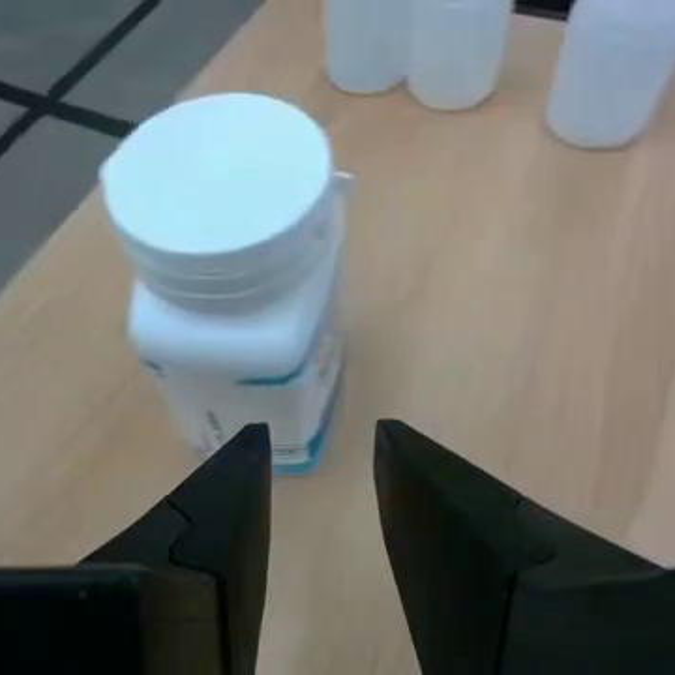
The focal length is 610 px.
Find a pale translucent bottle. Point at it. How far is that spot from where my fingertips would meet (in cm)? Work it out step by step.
Where the fingertips would meet: pixel (321, 451), depth ≈ 11.0 cm
Pale translucent bottle: pixel (627, 34), depth ≈ 18.1 cm
Forward = object depth - fingertip depth = 18.1 - 11.0 = 7.1 cm
Right of the fingertips ≈ 9.9 cm
Down from the fingertips ≈ -11.2 cm
Straight-line distance = √(forward² + right² + down²) = √(7.1² + 9.9² + (-11.2)²) = 16.5 cm
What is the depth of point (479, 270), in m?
0.181
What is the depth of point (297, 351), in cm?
11.3
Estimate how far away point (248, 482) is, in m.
0.081
